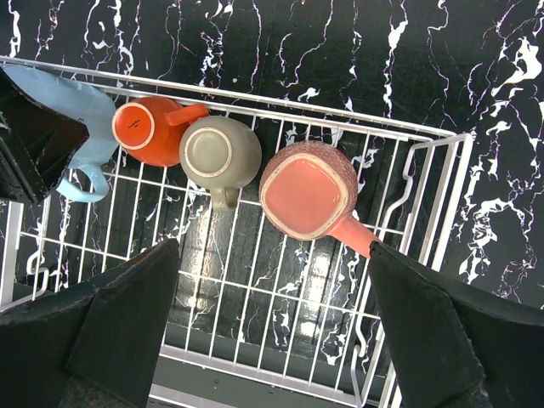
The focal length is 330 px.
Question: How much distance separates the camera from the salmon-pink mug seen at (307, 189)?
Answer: 20.6 centimetres

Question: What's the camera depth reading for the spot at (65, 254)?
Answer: 40.6 centimetres

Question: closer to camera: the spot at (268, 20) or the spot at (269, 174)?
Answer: the spot at (269, 174)

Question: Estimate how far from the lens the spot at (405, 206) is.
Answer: 34.3 centimetres

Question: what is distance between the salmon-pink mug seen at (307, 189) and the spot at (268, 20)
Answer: 23.0 centimetres

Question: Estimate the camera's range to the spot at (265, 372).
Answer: 33.8 centimetres

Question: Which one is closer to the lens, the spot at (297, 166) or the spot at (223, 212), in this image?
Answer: the spot at (297, 166)

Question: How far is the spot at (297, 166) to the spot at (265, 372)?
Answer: 23.7 centimetres

